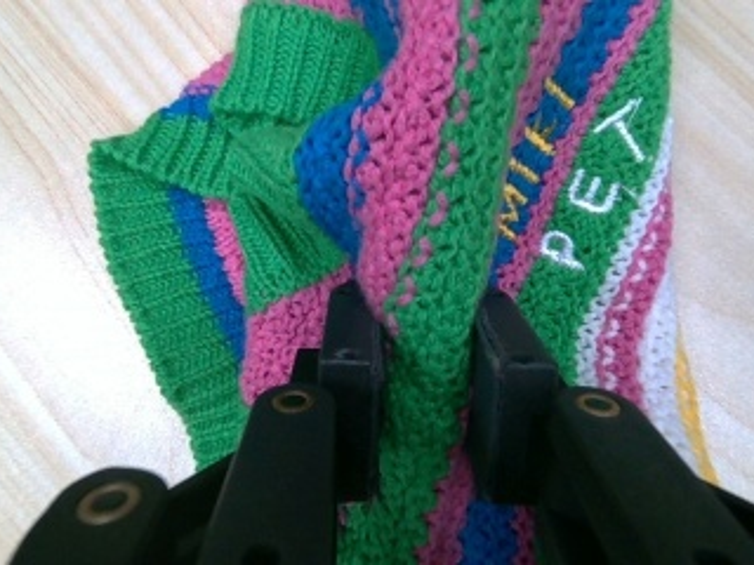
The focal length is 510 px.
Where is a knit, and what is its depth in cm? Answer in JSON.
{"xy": [418, 147], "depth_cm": 7.7}
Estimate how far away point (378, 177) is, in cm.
7.9
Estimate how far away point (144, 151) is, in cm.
10.0
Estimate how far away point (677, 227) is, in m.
0.114
